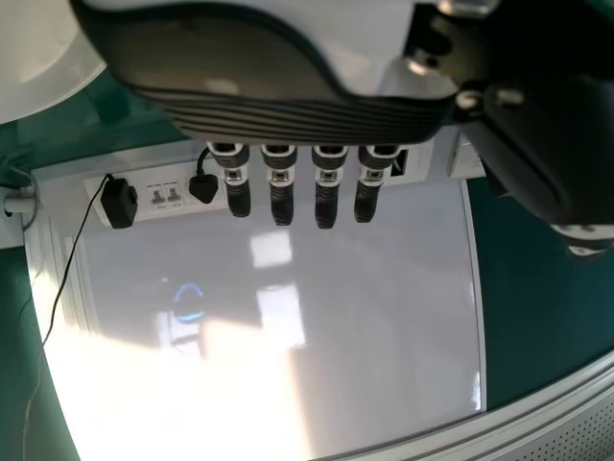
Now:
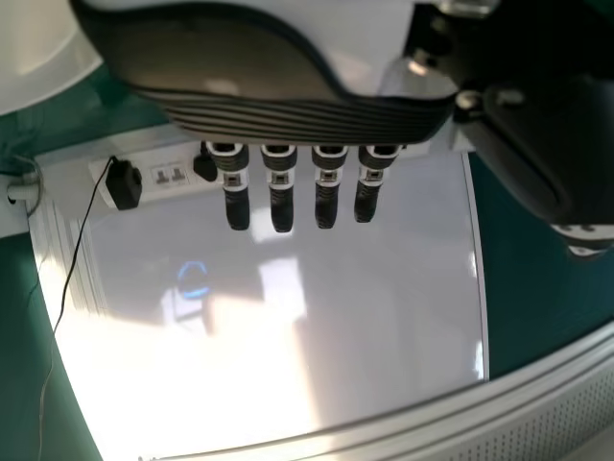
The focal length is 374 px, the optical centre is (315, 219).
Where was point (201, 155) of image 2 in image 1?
[198, 176]
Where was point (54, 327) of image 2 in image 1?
[43, 342]
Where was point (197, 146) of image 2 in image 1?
[193, 167]
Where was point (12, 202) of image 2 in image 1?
[9, 214]
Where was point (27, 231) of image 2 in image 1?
[22, 246]
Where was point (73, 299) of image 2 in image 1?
[64, 314]
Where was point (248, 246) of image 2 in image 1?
[246, 270]
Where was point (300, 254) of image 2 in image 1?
[299, 281]
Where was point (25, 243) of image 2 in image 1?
[20, 257]
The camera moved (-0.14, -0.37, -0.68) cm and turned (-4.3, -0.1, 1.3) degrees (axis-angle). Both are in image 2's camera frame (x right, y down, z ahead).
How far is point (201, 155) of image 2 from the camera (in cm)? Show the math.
In image 1: (198, 176)
Lens distortion: small
Without the rotation = (198, 176) rotated by (4.3, 0.1, -1.3) degrees = (196, 150)
Disparity in x = 196 - 201 = -5 px, too small to triangulate
Depth by eye ≈ 45.3 cm
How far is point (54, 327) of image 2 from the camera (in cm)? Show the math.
In image 1: (43, 342)
Lens distortion: too large to triangulate
Depth by eye ≈ 49.2 cm
